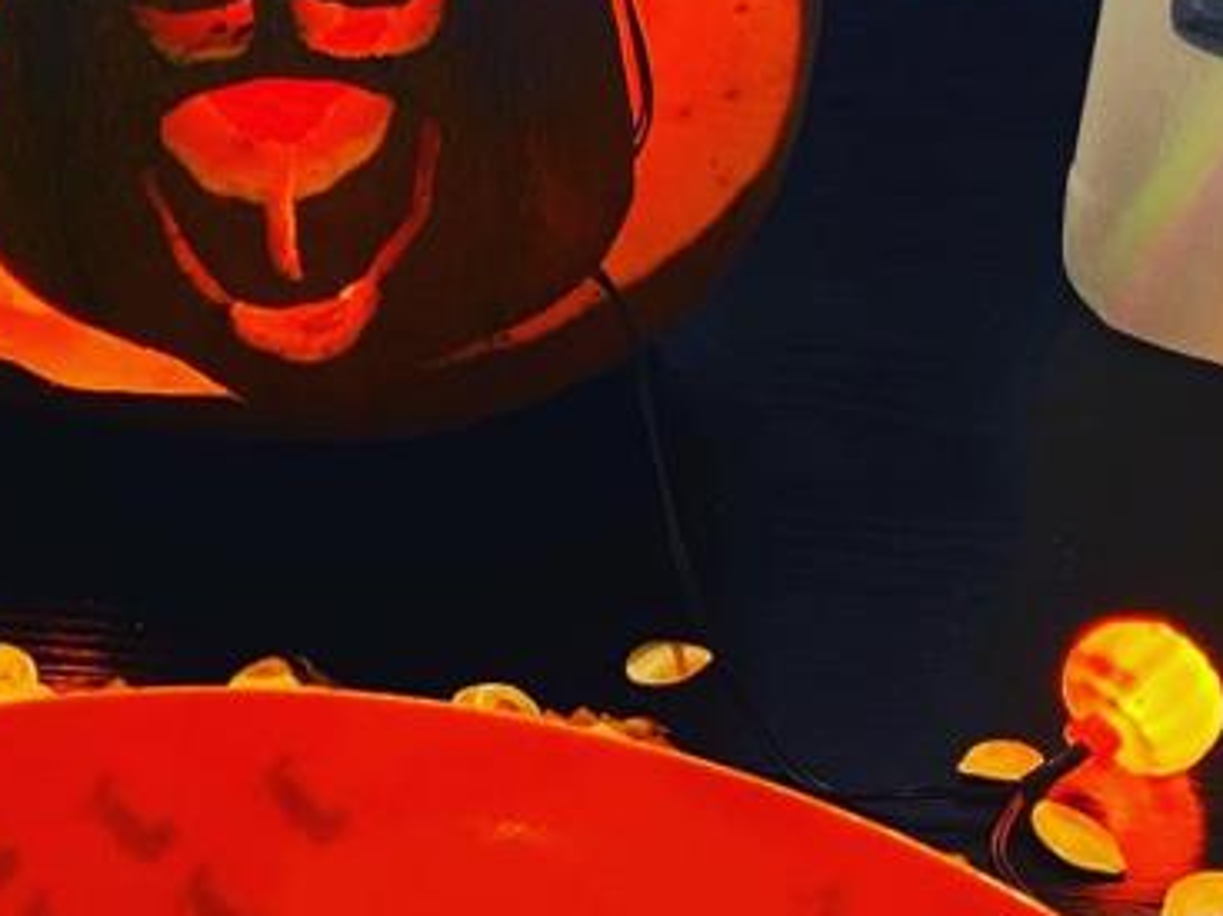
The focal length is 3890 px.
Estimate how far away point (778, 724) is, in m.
0.839
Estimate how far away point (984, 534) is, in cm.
89.6
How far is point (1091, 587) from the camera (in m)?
0.879
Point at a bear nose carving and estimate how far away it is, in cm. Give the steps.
Location: (278, 148)
Edge pixels: (171, 154), (388, 134)
Size in the image = √((388 − 171)² + (154 − 134)²) = 218 px
True size ≈ 4.9 cm
Depth = focal length × true size / size in the image = 3890 × 4.9 / 218 = 87.4 cm
